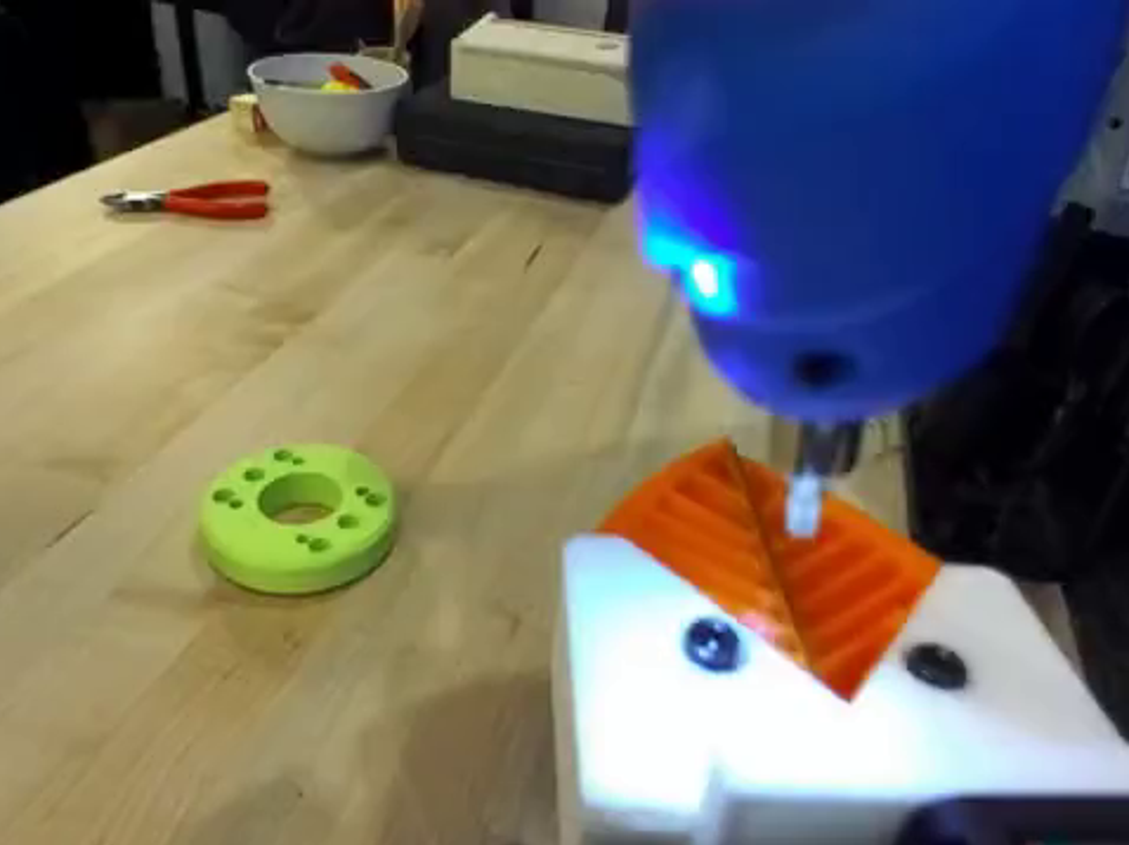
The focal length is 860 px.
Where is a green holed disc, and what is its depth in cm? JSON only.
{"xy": [298, 515], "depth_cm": 41.1}
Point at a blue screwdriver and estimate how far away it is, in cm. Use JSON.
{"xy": [872, 201], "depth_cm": 7.2}
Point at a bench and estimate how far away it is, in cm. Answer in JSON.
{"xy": [246, 308], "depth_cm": 58.6}
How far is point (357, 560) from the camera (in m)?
0.377
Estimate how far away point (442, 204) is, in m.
0.768
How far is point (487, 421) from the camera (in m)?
0.495
